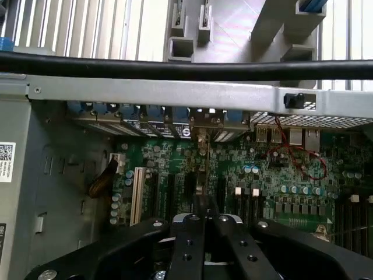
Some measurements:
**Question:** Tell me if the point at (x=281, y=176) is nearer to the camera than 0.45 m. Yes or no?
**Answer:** Yes

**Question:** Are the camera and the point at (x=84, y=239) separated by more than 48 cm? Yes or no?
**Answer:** No

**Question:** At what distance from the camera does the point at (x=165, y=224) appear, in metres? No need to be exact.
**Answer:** 0.11 m from the camera.

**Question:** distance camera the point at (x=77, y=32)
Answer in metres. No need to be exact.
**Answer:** Somewhere near 0.33 m.

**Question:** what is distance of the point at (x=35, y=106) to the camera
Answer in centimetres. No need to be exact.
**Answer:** About 15 cm from the camera.

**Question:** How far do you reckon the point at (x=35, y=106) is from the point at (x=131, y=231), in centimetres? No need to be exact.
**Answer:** 11 cm

